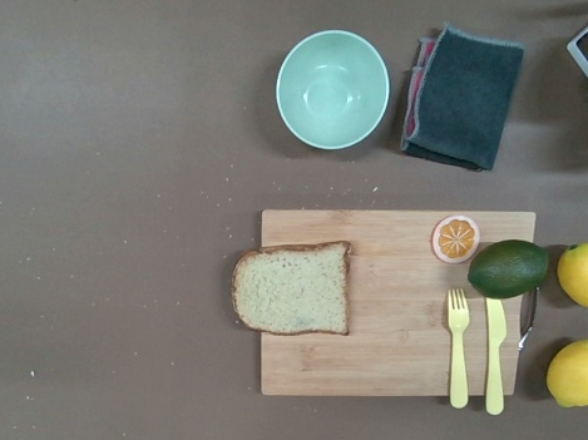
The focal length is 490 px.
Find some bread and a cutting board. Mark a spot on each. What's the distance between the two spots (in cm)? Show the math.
Bread: at (290, 287), depth ~ 58.2 cm
Cutting board: at (396, 347), depth ~ 61.5 cm
Offset in the image plane ~ 15.7 cm
Depth offset = 61.5 - 58.2 = 3.3 cm
Straight-line distance = sqrt(offset in the image plane**2 + depth offset**2) = sqrt(15.7**2 + 3.3**2) = 16.0 cm
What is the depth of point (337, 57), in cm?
52.9
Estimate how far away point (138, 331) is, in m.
0.631
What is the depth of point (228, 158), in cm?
58.3
